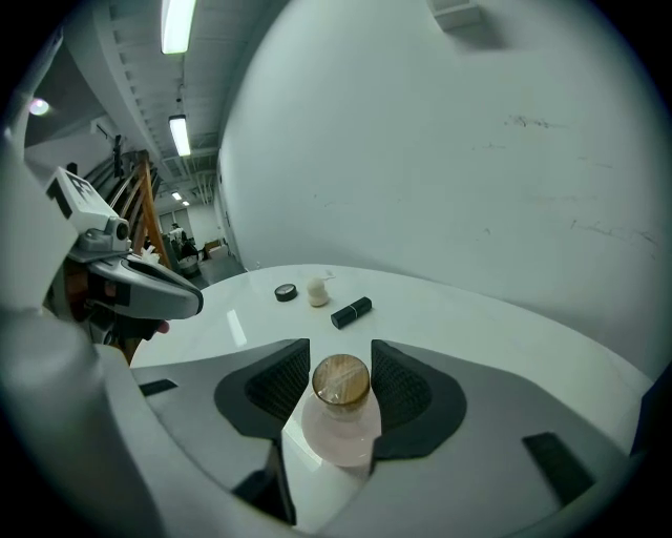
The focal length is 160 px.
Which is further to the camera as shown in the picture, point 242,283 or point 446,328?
point 242,283

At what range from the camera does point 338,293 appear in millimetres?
331

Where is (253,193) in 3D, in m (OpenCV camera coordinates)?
(-0.642, -0.560, 1.088)

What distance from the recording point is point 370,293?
1.032 feet

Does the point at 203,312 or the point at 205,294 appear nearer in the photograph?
the point at 203,312

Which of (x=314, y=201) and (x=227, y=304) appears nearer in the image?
(x=227, y=304)

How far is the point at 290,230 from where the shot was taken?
0.775 m

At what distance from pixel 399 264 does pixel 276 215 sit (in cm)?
74.8

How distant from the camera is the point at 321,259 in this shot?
0.631 meters

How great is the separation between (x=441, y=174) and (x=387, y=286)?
245mm

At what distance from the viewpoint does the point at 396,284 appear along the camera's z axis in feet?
1.093

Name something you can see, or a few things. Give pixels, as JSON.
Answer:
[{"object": "small bottle", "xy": [341, 422]}]

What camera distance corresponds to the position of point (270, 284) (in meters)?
0.418

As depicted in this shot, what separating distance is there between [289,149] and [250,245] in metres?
1.402

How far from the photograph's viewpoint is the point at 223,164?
191.7cm

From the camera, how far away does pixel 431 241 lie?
0.972 feet

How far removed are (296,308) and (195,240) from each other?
519.7cm

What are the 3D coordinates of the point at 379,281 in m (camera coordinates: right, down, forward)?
(0.099, 0.034, 0.356)
